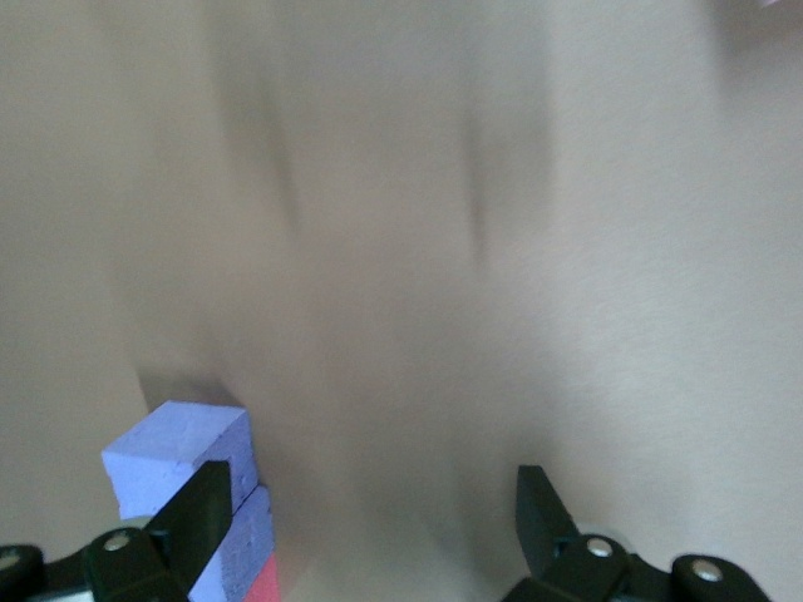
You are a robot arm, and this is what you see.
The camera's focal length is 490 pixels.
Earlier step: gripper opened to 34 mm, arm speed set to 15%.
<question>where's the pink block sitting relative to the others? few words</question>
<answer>under the blue-purple blocks</answer>
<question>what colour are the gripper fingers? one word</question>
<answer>black</answer>
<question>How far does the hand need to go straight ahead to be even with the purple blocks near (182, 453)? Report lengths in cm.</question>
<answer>11.4 centimetres</answer>
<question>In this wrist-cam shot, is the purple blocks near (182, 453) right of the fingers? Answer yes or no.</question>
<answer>No</answer>
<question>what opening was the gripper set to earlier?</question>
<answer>The gripper was opened to 34 mm.</answer>
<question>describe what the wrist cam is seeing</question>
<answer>Two black gripper fingers over a plain pale surface, with a small group of blue-purple and pink blocks by the left finger.</answer>
